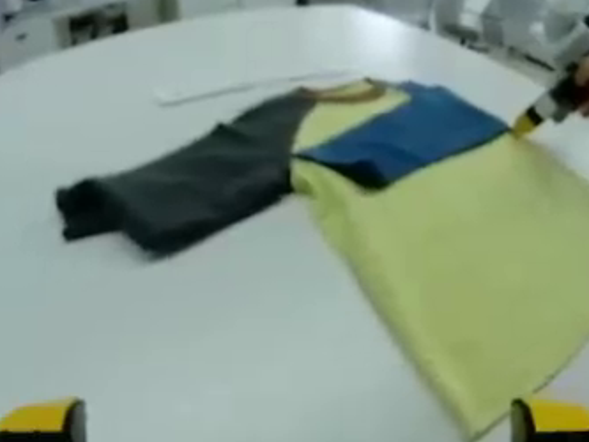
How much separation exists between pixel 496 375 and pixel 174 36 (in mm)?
871

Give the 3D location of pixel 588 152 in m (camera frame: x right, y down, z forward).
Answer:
(0.440, -0.111, 0.434)

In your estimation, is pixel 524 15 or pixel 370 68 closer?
pixel 370 68

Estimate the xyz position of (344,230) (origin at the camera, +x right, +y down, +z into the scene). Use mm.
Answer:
(37, 7, 282)

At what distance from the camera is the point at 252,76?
0.535 meters

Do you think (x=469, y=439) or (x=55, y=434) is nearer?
(x=55, y=434)

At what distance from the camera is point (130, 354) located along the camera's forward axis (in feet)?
0.653

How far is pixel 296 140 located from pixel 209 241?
0.520ft

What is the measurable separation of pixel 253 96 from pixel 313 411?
404 mm

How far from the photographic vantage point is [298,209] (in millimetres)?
302

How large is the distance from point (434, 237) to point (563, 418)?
0.213 metres

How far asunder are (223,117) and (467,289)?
32.4 cm

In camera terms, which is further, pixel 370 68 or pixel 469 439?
pixel 370 68

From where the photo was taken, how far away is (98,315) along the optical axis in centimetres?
21.8

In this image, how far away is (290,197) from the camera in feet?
1.030

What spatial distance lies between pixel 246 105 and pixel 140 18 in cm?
421.9

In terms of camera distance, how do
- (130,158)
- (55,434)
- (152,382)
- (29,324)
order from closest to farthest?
(55,434)
(152,382)
(29,324)
(130,158)

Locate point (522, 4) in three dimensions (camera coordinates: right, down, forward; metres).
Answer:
(2.801, -2.749, 3.472)

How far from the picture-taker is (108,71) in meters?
0.594

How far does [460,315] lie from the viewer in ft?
0.738

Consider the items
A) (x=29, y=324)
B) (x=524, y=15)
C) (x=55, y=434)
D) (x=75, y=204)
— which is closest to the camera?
(x=55, y=434)

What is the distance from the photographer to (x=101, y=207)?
28.0 centimetres

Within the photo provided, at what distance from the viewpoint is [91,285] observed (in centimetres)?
23.7
